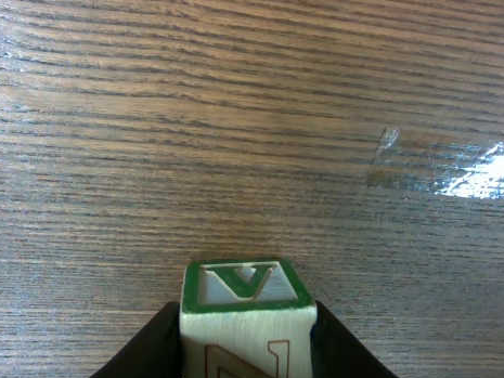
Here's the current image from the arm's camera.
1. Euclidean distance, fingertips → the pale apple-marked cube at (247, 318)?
0.8 in.
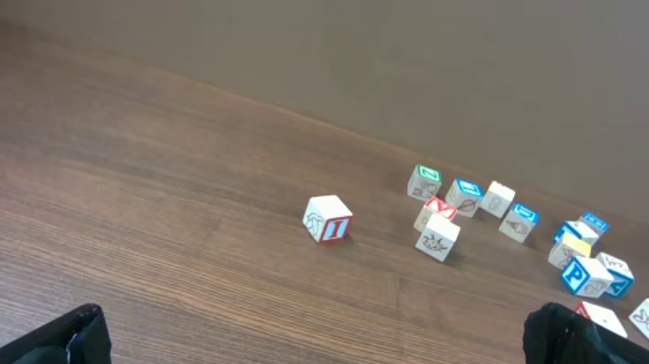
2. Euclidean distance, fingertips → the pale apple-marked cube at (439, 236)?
13.3 in.
